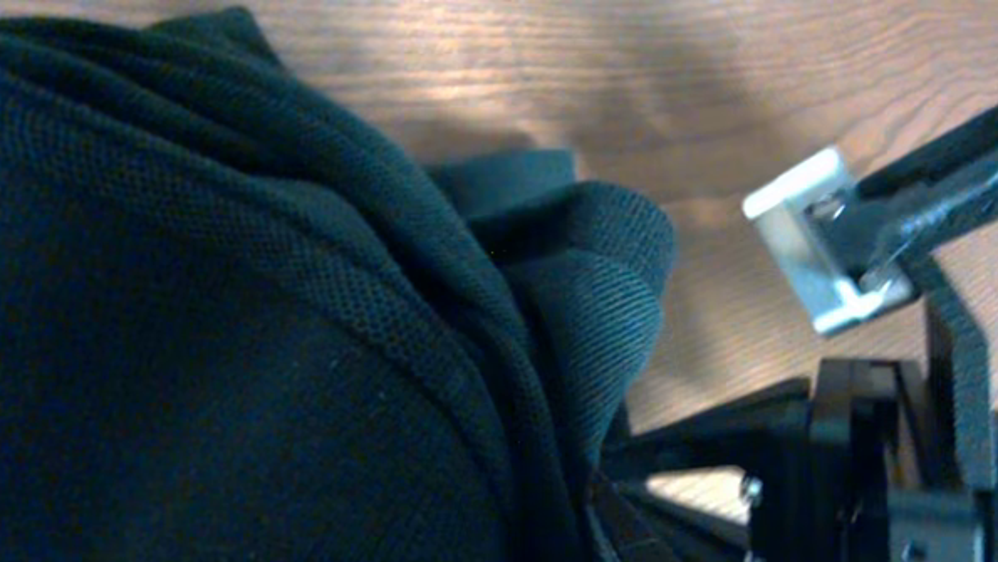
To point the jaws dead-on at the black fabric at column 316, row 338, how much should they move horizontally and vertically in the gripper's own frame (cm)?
Aligning the claw with the black fabric at column 316, row 338 in gripper coordinates takes 3.7 cm to the left and 2.0 cm up.

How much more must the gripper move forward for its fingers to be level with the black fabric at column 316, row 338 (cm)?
About 2.0 cm along the axis.

